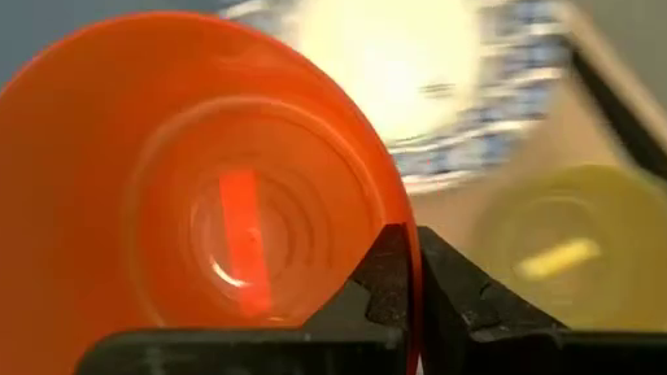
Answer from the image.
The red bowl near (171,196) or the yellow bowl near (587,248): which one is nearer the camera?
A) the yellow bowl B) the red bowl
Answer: B) the red bowl
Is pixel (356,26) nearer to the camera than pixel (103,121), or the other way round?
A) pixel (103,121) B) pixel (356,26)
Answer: A) pixel (103,121)
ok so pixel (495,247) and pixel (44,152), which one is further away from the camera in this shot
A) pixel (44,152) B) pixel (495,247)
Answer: B) pixel (495,247)
